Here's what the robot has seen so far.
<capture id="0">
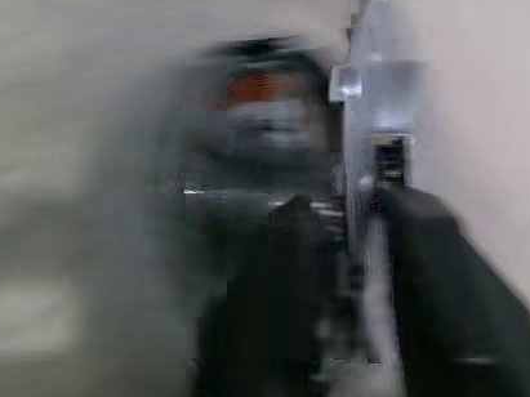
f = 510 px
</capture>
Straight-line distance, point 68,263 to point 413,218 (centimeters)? Around 8.6 cm
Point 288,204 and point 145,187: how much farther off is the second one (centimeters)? Around 5.4 cm
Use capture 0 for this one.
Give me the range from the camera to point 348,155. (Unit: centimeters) Around 9.8 cm
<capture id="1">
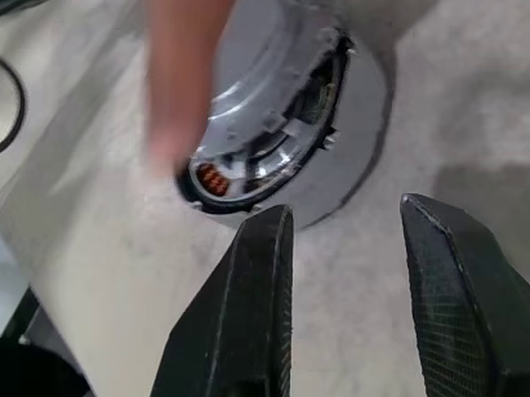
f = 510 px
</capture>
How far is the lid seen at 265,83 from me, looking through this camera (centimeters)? Around 15.7 cm
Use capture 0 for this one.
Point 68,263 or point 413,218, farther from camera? Point 68,263
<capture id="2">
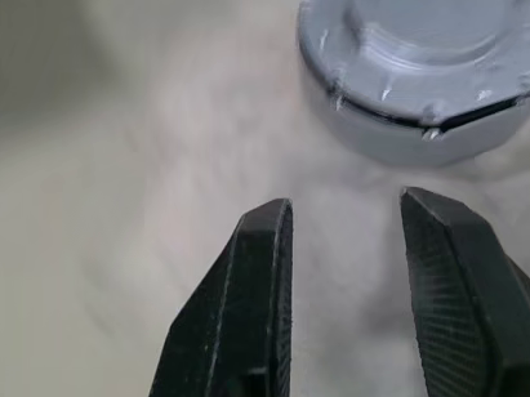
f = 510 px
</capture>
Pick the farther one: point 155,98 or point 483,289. Point 155,98
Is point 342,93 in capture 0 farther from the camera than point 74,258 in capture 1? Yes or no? No
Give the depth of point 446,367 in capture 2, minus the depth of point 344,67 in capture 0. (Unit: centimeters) -3.1 cm
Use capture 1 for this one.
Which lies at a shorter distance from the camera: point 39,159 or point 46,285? Point 46,285
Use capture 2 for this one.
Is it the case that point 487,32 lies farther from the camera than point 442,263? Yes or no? Yes
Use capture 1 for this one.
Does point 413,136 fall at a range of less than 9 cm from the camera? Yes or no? No
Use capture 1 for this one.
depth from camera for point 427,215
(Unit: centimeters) Around 8.4 cm
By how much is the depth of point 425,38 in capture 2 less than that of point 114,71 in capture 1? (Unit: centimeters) 20.1 cm
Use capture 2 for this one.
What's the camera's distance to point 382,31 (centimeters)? Around 14.2 cm
